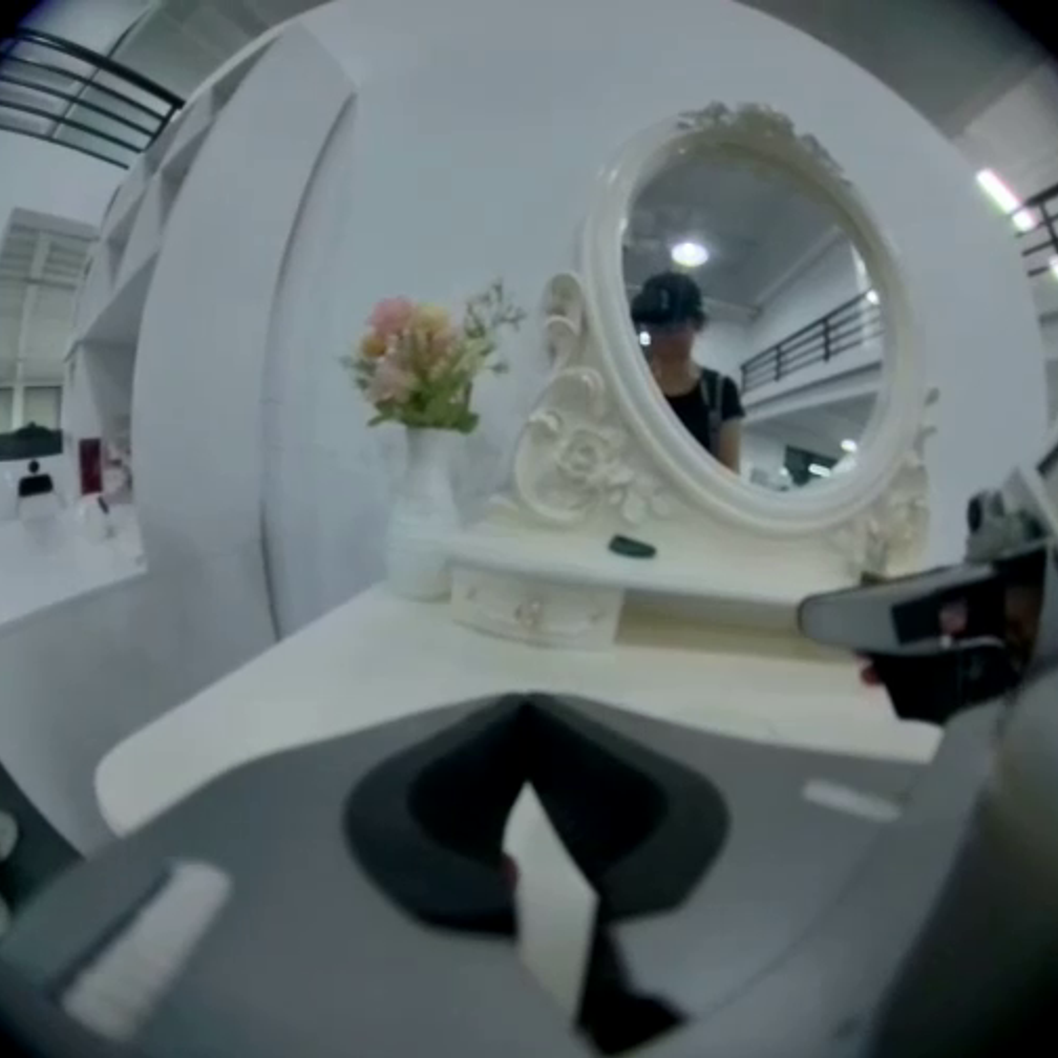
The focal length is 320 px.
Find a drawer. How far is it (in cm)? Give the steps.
Pixel: (530, 611)
Endpoints: (451, 595), (619, 624)
Apparent size = sqrt((619 - 451)^2 + (624 - 595)^2) = 170 px
Physical size ≈ 16.9 cm
Depth = focal length * physical size / apparent size = 320 * 16.9 / 170 = 31.8 cm
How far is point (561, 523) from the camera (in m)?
0.387
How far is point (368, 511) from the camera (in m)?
0.484
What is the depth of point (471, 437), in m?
0.419
